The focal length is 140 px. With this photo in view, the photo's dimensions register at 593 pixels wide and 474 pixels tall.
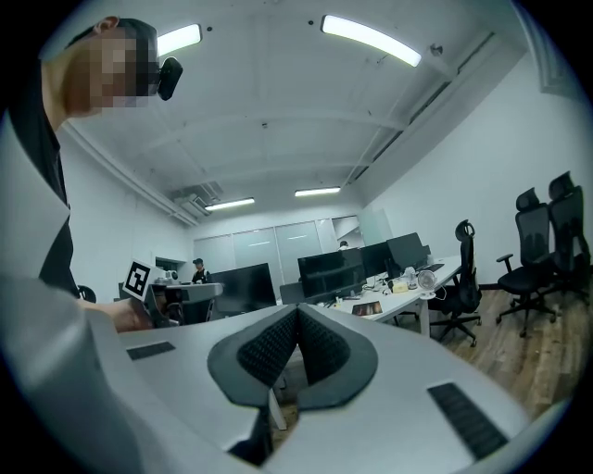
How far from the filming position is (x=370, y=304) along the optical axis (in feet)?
3.032

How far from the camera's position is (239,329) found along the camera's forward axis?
6.2cm

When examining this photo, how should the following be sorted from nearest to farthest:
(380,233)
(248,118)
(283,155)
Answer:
(248,118), (283,155), (380,233)

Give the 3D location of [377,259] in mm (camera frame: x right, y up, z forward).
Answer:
(996, -310, 1598)

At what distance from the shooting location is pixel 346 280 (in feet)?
3.970

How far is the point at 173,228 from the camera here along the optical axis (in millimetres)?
2941

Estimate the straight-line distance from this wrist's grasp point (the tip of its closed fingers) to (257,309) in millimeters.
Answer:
1078

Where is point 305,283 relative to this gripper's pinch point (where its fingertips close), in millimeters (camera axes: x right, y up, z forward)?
(68, -366, 1051)

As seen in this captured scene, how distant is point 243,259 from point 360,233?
3585 mm

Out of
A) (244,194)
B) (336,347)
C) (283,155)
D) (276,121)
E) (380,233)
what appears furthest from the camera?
(244,194)

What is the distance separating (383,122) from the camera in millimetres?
2057

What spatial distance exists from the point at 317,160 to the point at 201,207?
3.280 m

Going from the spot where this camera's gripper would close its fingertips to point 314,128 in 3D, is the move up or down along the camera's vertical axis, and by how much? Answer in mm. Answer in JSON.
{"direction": "up", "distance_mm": 2170}

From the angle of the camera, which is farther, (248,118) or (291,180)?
(291,180)

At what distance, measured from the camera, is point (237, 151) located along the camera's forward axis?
255.9 cm

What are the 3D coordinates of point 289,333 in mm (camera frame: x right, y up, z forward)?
(-6, -72, 89)

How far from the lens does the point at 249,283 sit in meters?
1.024

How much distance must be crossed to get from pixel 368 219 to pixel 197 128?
4.582m

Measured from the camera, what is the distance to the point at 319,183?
4.330 m

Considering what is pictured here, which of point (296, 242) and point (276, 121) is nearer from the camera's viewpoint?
point (276, 121)

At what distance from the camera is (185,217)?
3009 mm

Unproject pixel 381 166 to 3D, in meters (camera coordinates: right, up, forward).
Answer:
(2.237, 1.859, 3.209)

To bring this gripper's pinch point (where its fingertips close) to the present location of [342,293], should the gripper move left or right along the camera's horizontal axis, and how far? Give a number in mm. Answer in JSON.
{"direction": "right", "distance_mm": 446}

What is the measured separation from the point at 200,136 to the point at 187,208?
1.997 metres

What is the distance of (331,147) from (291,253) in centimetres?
287.6

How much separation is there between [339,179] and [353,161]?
92.7 cm

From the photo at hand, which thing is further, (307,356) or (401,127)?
(401,127)
